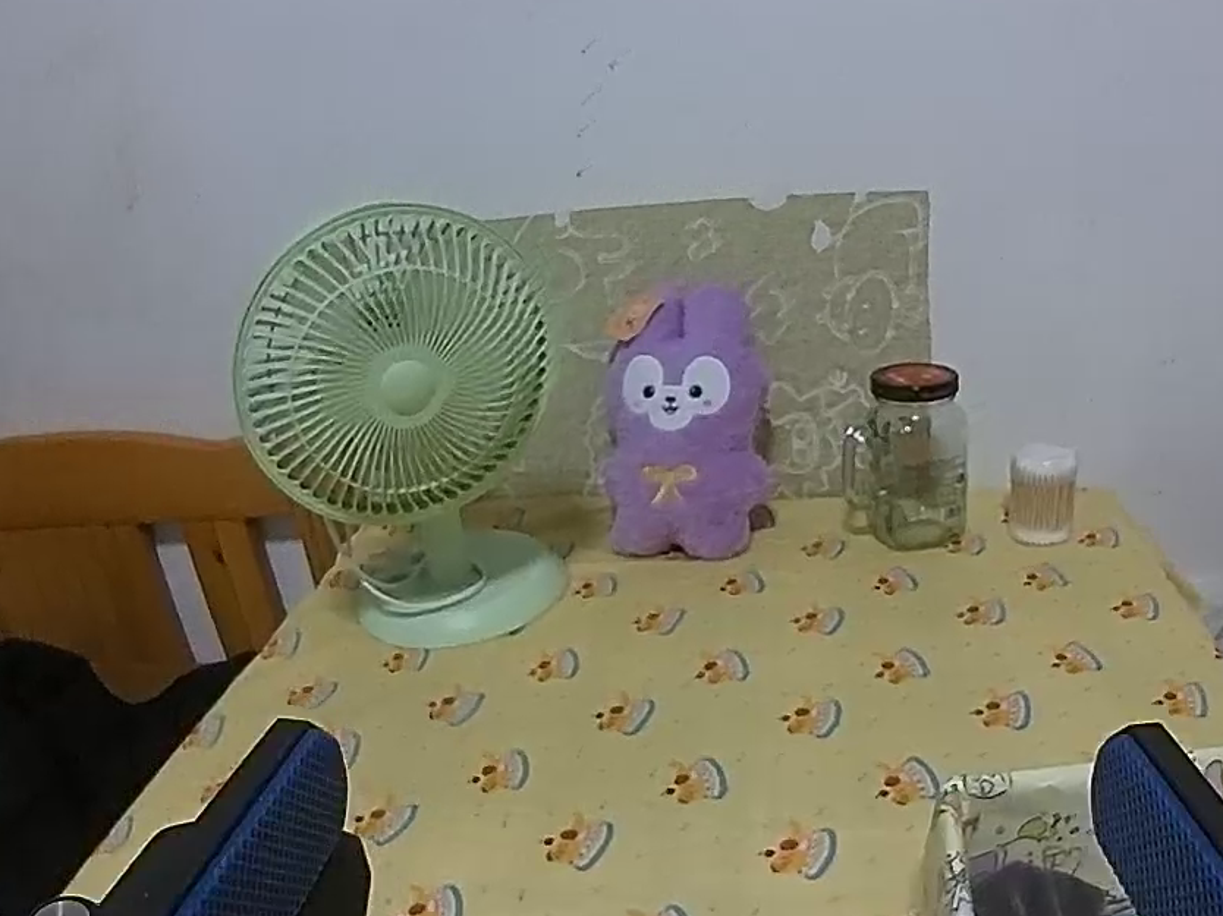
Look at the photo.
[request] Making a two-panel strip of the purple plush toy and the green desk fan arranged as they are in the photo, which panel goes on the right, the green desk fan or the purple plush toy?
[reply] the purple plush toy
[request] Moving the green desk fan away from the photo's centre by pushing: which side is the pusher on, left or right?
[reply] right
